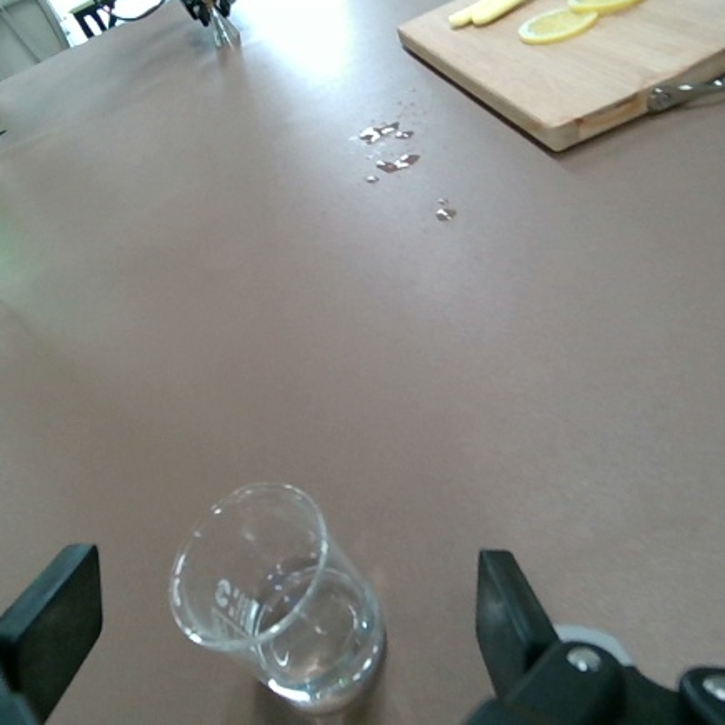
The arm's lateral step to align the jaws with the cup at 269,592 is 1.3 cm to the left.
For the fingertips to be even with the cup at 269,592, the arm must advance 6.0 cm.
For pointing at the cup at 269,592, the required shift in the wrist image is down.
